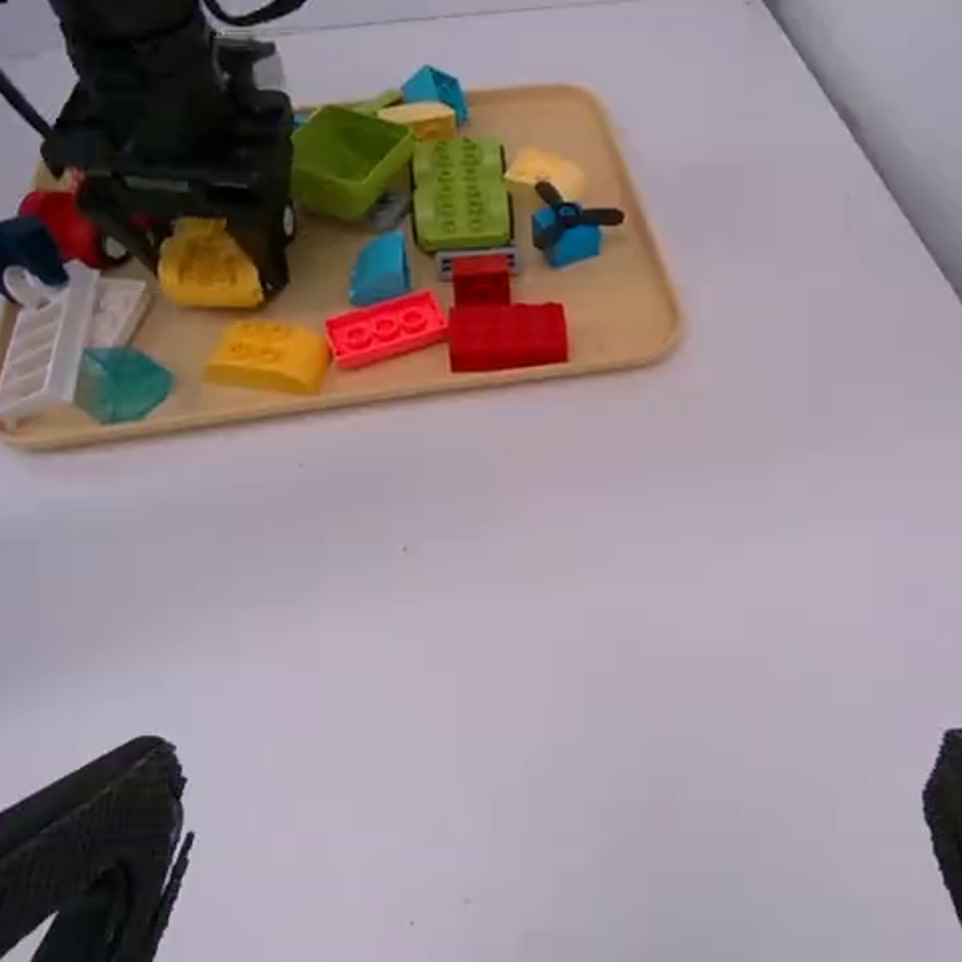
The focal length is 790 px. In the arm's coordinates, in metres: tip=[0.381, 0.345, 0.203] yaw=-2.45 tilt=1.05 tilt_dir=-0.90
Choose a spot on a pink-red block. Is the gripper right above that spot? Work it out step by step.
Pink-red block: pixel (367, 335)
Spot straight below the gripper: (543, 940)
Offset right in the picture ≈ -0.098 m
Offset up in the picture ≈ 0.288 m
Picture right, in the arm's axes = (cos(yaw), sin(yaw)) = (cos(-2.45), sin(-2.45)) = (-0.770, -0.638)
Picture up, in the arm's axes = (-sin(yaw), cos(yaw)) = (0.638, -0.770)
Move = offset right × picture right + offset up × picture up = -0.098 × (-0.770, -0.638) + 0.288 × (0.638, -0.770) = (0.259, -0.159) m
Goal = tip + move = (0.381, 0.345) + (0.259, -0.159) = (0.640, 0.186) m
Length of the move = √(0.259² + (-0.159)²) = 0.304 m
Lined up (within 0.02 m)? 0.304 ≥ 0.02, so no
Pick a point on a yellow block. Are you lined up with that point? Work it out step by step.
Yellow block: pixel (261, 355)
Spot straight below the gripper: (543, 940)
Offset right in the picture ≈ -0.148 m
Offset up in the picture ≈ 0.264 m
Picture right, in the arm's axes = (cos(yaw), sin(yaw)) = (cos(-2.45), sin(-2.45)) = (-0.770, -0.638)
Picture up, in the arm's axes = (-sin(yaw), cos(yaw)) = (0.638, -0.770)
Move = offset right × picture right + offset up × picture up = -0.148 × (-0.770, -0.638) + 0.264 × (0.638, -0.770) = (0.282, -0.109) m
Goal = tip + move = (0.381, 0.345) + (0.282, -0.109) = (0.663, 0.236) m
Length of the move = √(0.282² + (-0.109)²) = 0.302 m
Lined up (within 0.02 m)? 0.302 ≥ 0.02, so no
